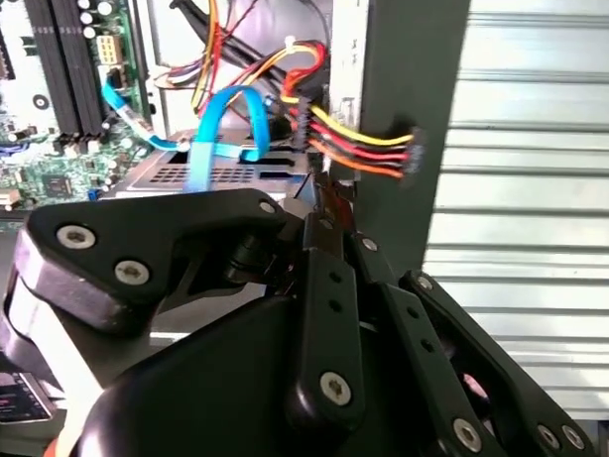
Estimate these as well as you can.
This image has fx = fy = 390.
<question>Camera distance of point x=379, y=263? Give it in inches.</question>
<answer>About 4.8 in.</answer>
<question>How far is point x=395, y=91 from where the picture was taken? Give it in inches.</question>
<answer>That's 6.2 in.</answer>
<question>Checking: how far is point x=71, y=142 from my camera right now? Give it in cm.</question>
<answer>Roughly 31.2 cm.</answer>
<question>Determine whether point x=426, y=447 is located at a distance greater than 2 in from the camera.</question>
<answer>Yes</answer>
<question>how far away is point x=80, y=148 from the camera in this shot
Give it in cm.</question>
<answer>Estimated at 31.7 cm.</answer>
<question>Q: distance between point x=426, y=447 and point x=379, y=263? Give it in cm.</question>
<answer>Around 6.2 cm.</answer>
